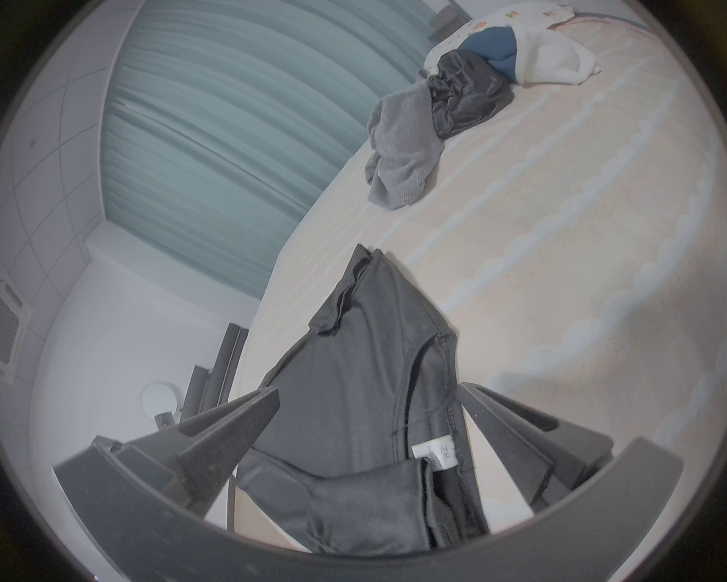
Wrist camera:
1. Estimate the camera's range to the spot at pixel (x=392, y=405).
The depth is 151 mm.
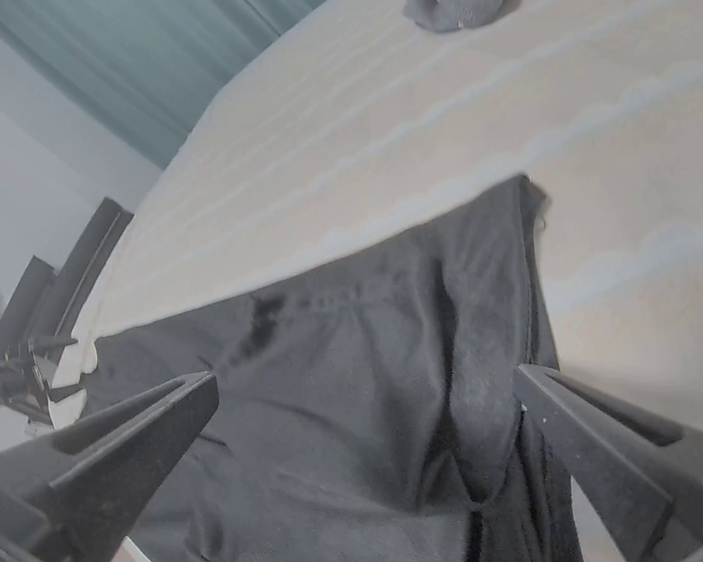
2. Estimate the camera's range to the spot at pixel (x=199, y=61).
The depth is 1431 mm.
